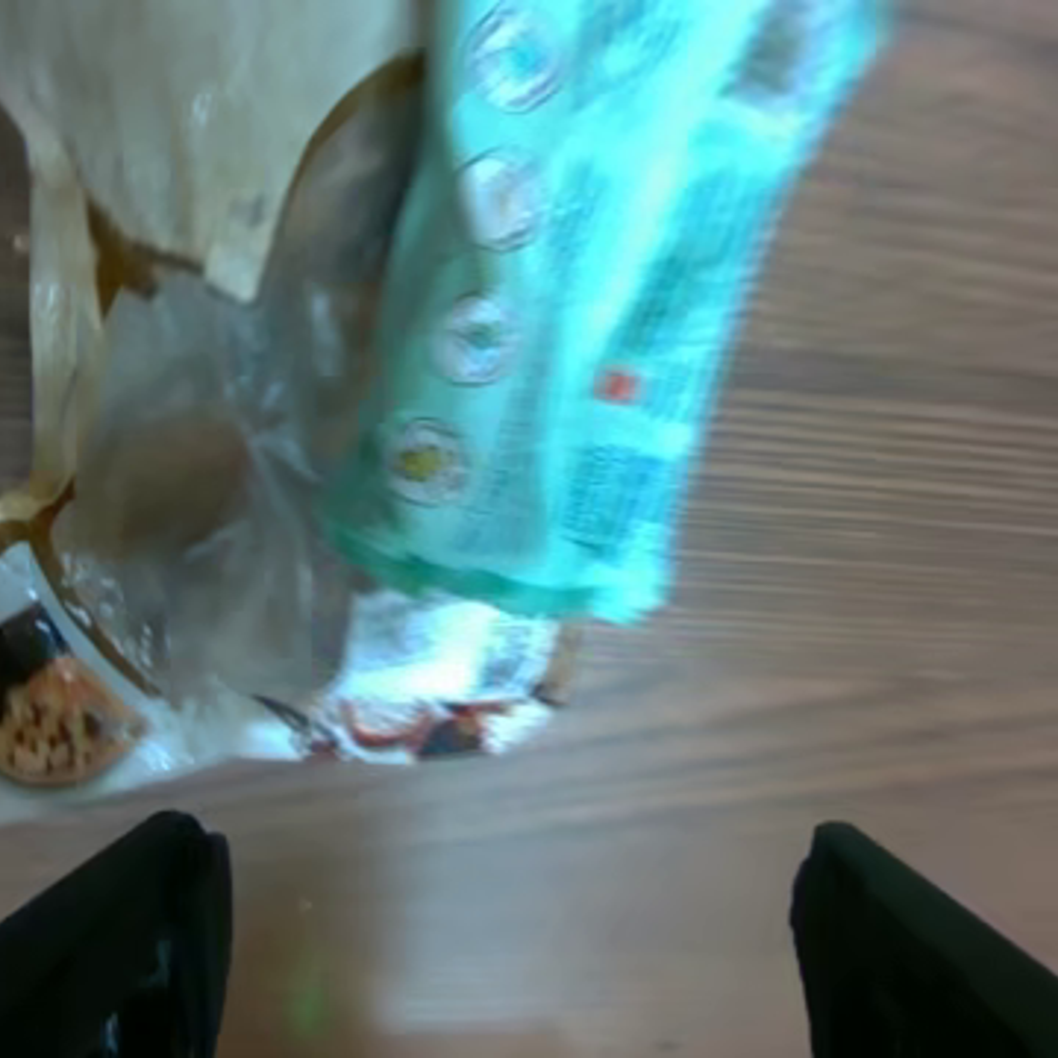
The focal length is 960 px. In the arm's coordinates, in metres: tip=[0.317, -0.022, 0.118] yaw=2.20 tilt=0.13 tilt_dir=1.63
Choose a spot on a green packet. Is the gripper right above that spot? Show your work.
Green packet: pixel (627, 113)
Spot straight below the gripper: (451, 527)
Offset right in the image ≈ 0.027 m
Offset up in the image ≈ 0.061 m
Image right, in the arm's axes = (cos(yaw), sin(yaw)) = (cos(2.20), sin(2.20)) = (-0.589, 0.808)
Image up, in the arm's axes = (-sin(yaw), cos(yaw)) = (-0.808, -0.589)
Move = offset right × image right + offset up × image up = 0.027 × (-0.589, 0.808) + 0.061 × (-0.808, -0.589) = (-0.065, -0.014) m
New position = tip + move = (0.317, -0.022) + (-0.065, -0.014) = (0.252, -0.036) m
Distance to move = √((-0.065)² + (-0.014)²) = 0.066 m
Lined up (within 0.02 m)? 0.066 ≥ 0.02, so no
